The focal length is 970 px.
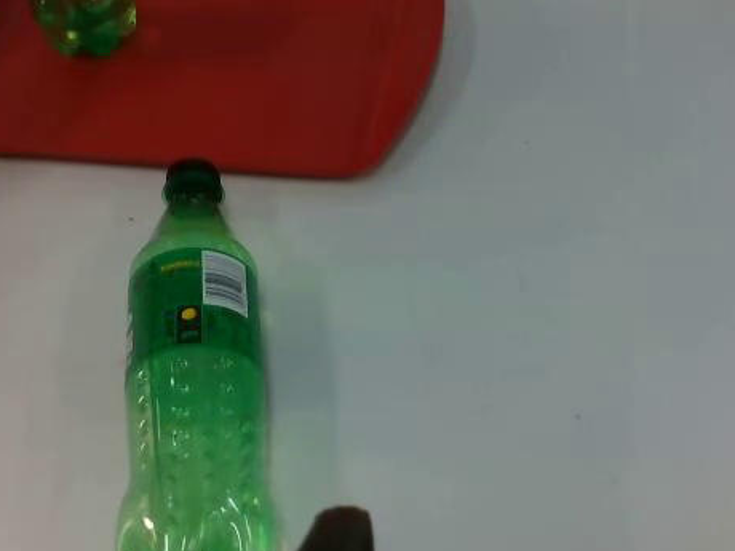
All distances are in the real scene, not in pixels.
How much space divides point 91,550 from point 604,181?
340mm

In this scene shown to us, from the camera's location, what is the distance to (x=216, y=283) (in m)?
0.453

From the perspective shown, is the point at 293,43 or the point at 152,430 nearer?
the point at 152,430

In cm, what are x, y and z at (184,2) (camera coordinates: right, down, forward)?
(-12.8, -19.2, 70.4)

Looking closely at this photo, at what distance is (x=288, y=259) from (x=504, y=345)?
0.429ft

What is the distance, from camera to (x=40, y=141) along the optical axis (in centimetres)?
60.9

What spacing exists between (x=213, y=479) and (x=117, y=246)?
0.200 m

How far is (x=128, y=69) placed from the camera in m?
0.654

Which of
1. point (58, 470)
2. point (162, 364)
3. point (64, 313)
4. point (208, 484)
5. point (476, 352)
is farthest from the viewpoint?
point (64, 313)

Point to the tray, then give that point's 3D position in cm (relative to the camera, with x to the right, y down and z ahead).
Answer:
(304,88), at (-4.0, -12.0, 63.2)

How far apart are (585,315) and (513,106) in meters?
0.175

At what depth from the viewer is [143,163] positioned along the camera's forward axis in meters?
0.595

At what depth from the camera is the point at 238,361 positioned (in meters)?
0.430

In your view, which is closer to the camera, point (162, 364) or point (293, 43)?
point (162, 364)

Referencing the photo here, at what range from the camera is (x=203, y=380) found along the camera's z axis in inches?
16.36

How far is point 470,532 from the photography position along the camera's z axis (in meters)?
0.422

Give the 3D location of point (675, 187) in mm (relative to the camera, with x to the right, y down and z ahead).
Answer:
(178, -51, 560)

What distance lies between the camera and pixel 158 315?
17.32 inches
